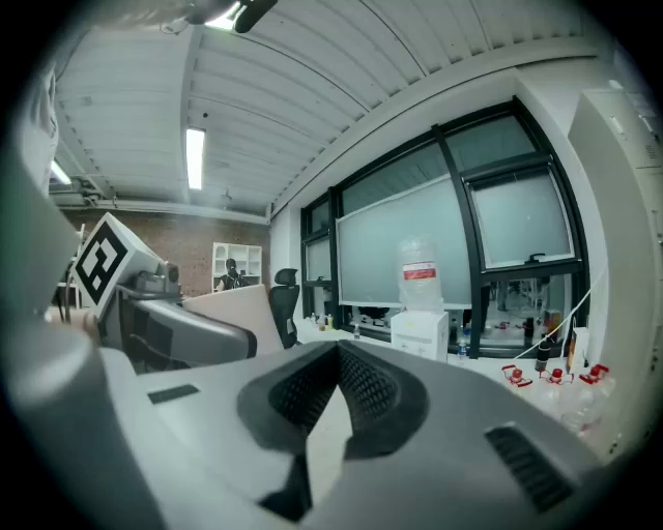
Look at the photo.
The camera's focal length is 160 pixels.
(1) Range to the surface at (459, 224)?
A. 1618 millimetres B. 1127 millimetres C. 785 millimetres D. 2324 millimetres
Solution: B. 1127 millimetres
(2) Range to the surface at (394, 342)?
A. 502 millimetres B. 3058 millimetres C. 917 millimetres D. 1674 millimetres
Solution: C. 917 millimetres
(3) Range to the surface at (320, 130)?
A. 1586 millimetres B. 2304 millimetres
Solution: A. 1586 millimetres
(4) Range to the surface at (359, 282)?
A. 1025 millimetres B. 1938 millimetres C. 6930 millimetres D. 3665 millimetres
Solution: B. 1938 millimetres
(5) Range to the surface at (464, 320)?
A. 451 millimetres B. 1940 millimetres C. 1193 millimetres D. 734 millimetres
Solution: C. 1193 millimetres
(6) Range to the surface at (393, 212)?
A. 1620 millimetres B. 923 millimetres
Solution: A. 1620 millimetres
